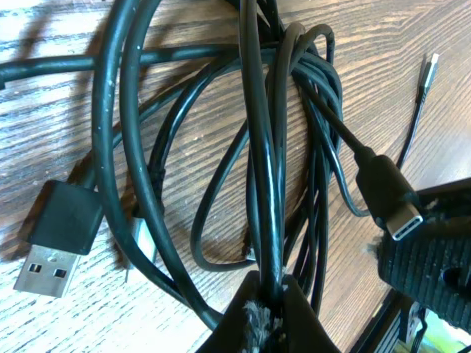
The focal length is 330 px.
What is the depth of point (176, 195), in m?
0.125
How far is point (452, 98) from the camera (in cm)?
37.7
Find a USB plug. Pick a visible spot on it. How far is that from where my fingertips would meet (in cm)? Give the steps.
Where the fingertips would meet: pixel (272, 289), depth ≈ 9.5 cm
USB plug: pixel (67, 226), depth ≈ 9.1 cm
Forward = object depth - fingertip depth = 9.1 - 9.5 = -0.4 cm
Right of the fingertips ≈ -5.8 cm
Down from the fingertips ≈ -1.9 cm
Distance = sqrt(forward^2 + right^2 + down^2) = sqrt((-0.4)^2 + (-5.8)^2 + (-1.9)^2) = 6.1 cm
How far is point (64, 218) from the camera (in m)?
0.090
